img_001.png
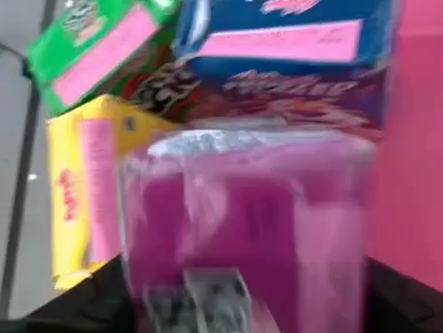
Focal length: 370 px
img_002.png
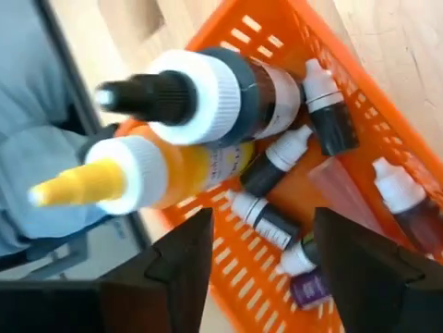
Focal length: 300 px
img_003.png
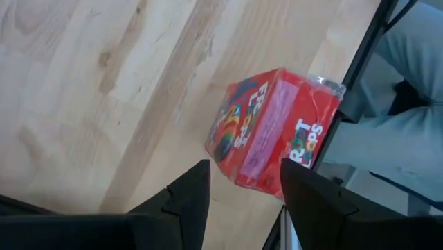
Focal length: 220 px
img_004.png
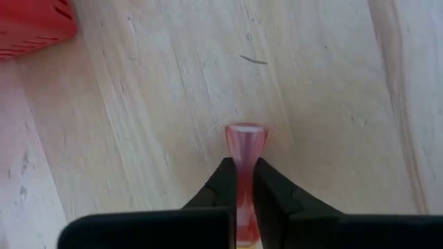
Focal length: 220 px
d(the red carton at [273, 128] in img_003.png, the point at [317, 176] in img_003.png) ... 1.7 in.
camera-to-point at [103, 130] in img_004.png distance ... 4.9 in.
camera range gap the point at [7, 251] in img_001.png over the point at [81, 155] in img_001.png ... 54.7 in.
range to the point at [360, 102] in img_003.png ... 10.1 in.
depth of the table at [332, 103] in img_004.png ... 4.2 in.
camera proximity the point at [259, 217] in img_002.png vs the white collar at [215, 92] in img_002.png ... The white collar at [215, 92] in img_002.png.
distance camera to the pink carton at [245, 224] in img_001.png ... 2.6 in.
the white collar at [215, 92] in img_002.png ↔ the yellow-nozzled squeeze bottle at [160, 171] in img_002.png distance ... 1.4 in.
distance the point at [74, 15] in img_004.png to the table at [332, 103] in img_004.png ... 5.5 in.
